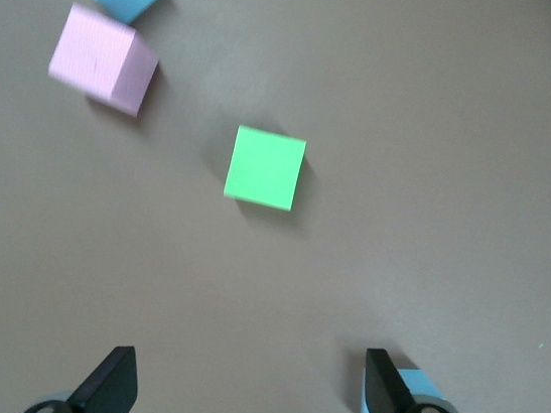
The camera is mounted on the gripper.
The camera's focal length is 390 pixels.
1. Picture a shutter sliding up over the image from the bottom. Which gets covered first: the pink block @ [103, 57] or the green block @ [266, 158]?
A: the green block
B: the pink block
A
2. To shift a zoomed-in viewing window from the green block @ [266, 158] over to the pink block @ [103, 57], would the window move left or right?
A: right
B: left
B
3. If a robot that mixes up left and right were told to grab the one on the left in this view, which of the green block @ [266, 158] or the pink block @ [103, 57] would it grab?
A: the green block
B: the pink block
A
